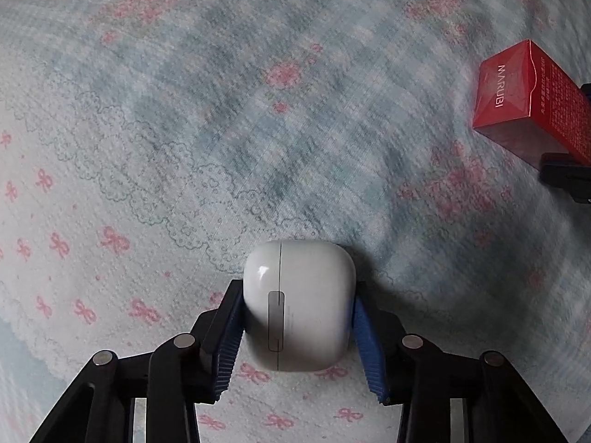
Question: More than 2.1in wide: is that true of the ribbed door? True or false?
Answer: This image doesn't seem to have a ribbed door in it.

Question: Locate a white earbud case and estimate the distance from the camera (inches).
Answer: x=299, y=306, 4in

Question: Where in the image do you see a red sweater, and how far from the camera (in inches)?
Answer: The camera can't see the red sweater from here.

